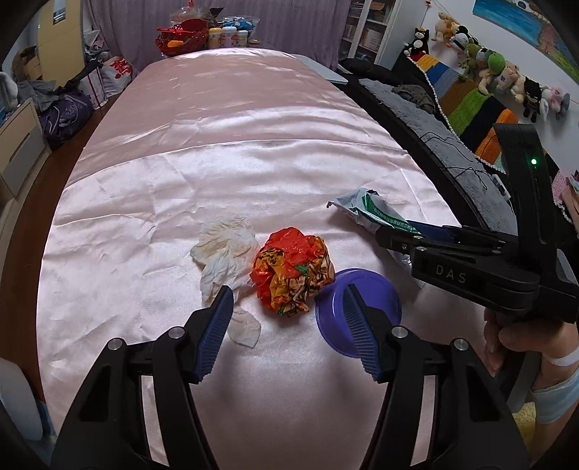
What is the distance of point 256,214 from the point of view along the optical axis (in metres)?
0.203

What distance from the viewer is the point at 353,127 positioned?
0.325 m

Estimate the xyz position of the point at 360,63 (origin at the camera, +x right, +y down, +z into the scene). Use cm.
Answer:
(51.2, -124.1, 122.2)

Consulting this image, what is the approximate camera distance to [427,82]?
108.9cm

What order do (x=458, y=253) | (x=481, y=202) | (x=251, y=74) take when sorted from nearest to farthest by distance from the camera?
(x=458, y=253) < (x=251, y=74) < (x=481, y=202)

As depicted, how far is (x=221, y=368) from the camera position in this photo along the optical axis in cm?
12.8

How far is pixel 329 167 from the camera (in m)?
0.256

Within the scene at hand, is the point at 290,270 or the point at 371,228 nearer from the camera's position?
the point at 290,270

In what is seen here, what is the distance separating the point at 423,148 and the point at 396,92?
23.79 inches

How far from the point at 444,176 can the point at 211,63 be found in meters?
0.965

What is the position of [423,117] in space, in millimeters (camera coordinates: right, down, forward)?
(772, -669, 991)

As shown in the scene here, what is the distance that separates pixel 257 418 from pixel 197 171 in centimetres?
23.4

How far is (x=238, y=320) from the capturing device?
147 millimetres

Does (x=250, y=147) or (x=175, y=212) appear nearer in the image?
(x=175, y=212)

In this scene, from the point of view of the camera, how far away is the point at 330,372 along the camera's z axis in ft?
0.449

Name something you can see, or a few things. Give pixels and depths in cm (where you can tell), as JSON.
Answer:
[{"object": "crumpled red-and-orange wrapper", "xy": [293, 271], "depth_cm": 13.0}, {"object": "red basket", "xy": [184, 32]}, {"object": "purple dish", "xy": [376, 289], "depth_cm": 16.5}, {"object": "dark sofa", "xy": [434, 119], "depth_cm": 102.9}, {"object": "green-and-white foil packet", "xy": [366, 209], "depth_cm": 19.6}, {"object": "crumpled white tissue", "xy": [224, 249], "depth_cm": 15.4}]

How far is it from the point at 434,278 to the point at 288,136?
24.5 centimetres

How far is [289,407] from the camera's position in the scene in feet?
0.390
